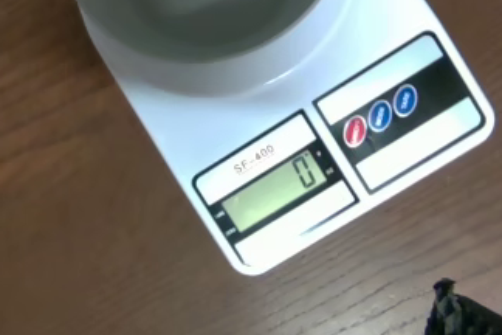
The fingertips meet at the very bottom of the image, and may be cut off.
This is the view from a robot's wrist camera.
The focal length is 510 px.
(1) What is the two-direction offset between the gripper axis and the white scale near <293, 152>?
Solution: Move the gripper 2.0 inches right and 1.7 inches down.
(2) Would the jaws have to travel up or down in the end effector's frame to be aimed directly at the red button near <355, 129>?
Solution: In the tool frame, pointing straight at the red button near <355, 129> requires the gripper to move down.
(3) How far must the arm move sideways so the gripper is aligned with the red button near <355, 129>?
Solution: Something like 3.2 inches right.
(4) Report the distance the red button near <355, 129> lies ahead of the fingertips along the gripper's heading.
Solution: The red button near <355, 129>: 6.3 inches.
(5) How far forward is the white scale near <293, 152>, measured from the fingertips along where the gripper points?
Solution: I'd say 6.2 inches.
